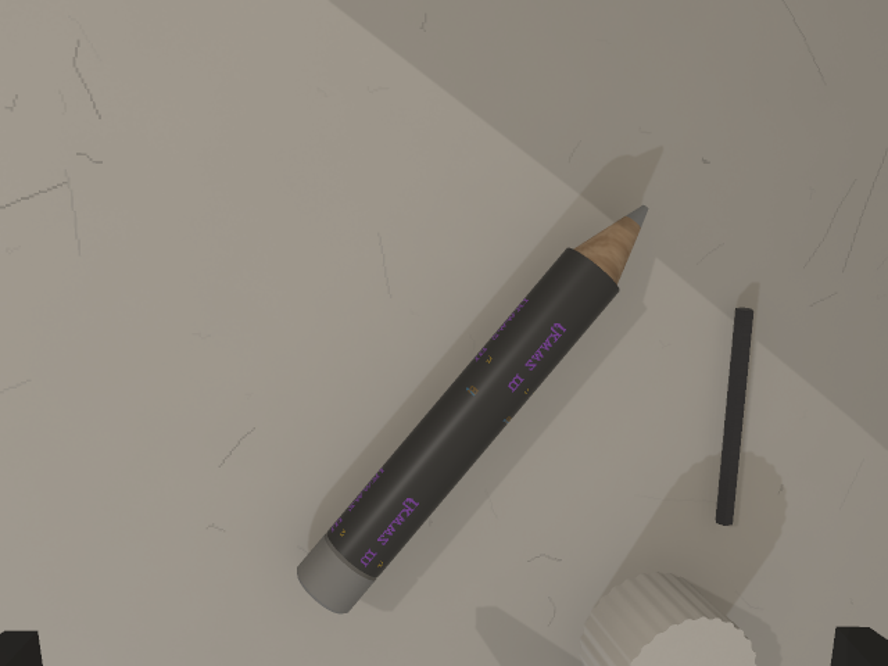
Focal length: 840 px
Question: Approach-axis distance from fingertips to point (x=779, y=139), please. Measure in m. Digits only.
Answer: 0.134

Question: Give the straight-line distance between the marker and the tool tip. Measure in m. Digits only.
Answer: 0.093

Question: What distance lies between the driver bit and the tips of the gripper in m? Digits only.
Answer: 0.150

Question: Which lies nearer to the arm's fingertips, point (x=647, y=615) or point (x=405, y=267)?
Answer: point (x=405, y=267)

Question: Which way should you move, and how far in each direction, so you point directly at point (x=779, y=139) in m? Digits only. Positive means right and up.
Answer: +0.091, +0.060

